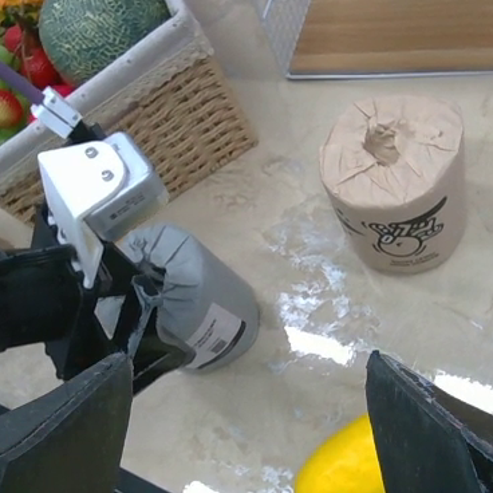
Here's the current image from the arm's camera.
Operator: With image x growing to the right, if the target is the yellow mango and the gripper is at the grey paper towel roll seen at (209,308), is the error (target x minus gripper x) positive or negative?
Robot: positive
Operator: Nudging the tan printed roll seen at (391,157) sideways with fingers on its left side in the camera's view: toward the gripper or away from the gripper?
Robot: away from the gripper
Operator: Gripper's leading side when heading for the yellow mango, camera view: right or left?
Robot: right
Operator: A tray lid slides in from the camera's right side. Which is hidden first: the tan printed roll seen at (391,157) or the grey paper towel roll seen at (209,308)?
Robot: the tan printed roll
